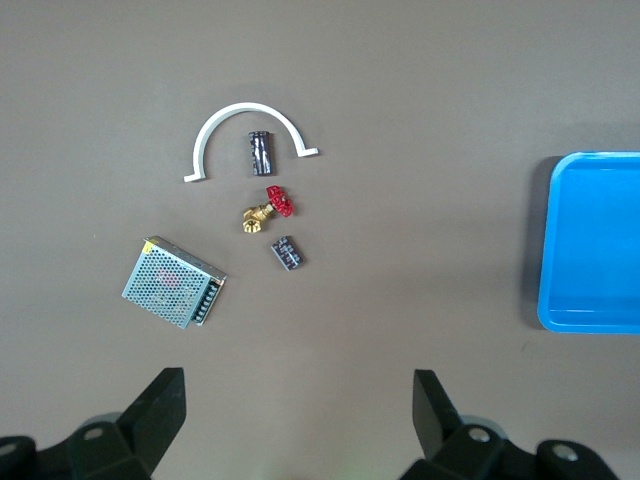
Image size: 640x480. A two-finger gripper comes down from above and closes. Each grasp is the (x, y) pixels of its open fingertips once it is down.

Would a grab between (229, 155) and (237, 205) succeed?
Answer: No

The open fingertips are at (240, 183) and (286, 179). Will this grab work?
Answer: No

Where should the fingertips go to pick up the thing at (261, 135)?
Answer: [[248, 155], [277, 152]]

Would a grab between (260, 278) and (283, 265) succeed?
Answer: No

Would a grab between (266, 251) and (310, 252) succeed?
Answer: Yes

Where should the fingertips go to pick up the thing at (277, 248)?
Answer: [[275, 260], [301, 243]]

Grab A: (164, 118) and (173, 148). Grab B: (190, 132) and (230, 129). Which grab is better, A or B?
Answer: B

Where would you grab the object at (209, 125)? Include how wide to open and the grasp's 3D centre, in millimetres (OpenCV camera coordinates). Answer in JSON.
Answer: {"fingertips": [[237, 98], [241, 119]], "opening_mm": 30, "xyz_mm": [-122, -197, 565]}

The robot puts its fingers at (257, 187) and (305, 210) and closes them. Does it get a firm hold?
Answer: Yes

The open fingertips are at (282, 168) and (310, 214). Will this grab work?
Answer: No

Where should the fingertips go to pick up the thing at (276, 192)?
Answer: [[270, 207], [292, 192]]

